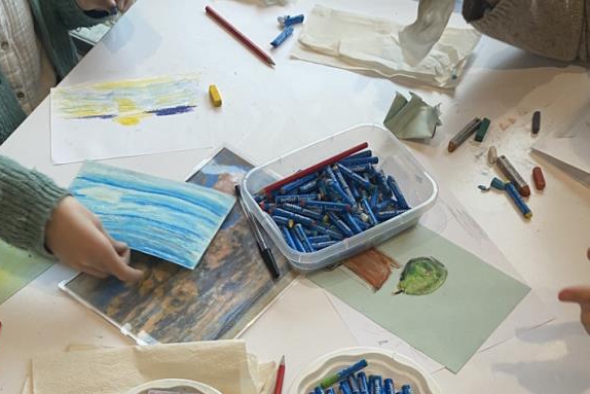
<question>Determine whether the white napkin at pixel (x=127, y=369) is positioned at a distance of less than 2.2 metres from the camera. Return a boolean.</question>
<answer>true</answer>
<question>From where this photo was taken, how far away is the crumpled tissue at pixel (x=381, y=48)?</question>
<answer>1.54 metres or so.</answer>
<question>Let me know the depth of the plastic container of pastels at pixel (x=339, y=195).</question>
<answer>Roughly 1.36 metres from the viewpoint.</answer>
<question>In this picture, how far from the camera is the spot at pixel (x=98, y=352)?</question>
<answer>1.24 metres, roughly.</answer>
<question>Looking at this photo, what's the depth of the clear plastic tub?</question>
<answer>Around 1.42 metres.</answer>
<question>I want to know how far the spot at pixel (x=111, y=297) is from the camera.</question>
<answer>1.29 metres, roughly.</answer>
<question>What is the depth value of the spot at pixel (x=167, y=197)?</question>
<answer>Close to 1.36 metres.</answer>
